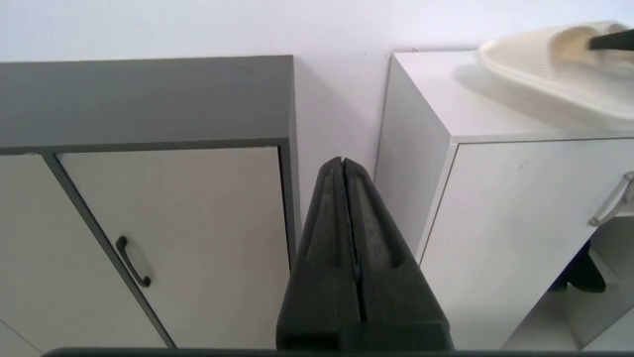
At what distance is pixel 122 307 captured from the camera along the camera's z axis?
541mm

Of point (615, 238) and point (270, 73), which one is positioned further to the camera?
point (615, 238)

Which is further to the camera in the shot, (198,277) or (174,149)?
(198,277)

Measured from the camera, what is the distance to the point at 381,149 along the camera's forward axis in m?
0.641

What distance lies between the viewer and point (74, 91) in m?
0.446

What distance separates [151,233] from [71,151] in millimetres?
131

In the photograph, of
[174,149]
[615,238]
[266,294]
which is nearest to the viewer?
[174,149]

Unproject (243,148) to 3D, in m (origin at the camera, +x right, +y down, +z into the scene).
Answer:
(-0.072, -0.034, 0.338)

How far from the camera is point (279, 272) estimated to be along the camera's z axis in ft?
1.563

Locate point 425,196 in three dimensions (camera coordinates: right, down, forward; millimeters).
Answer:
(139, 18, 418)

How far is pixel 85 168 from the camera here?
0.356 metres

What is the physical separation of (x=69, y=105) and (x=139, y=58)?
16.9 cm

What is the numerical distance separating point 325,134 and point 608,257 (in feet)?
2.099

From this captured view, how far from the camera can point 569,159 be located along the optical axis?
1.192ft

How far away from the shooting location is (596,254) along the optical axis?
71.5cm

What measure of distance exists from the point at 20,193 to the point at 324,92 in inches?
17.55

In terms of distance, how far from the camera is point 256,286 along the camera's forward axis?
1.644 feet

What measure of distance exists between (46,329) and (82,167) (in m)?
0.433

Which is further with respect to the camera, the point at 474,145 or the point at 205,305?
the point at 205,305

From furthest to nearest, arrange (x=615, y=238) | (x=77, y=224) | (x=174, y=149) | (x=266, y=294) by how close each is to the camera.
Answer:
1. (x=615, y=238)
2. (x=266, y=294)
3. (x=77, y=224)
4. (x=174, y=149)

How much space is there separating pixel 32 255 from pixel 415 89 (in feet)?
1.846

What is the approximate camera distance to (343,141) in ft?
2.170

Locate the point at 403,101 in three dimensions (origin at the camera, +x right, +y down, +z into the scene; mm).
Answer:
(133, -120, 496)
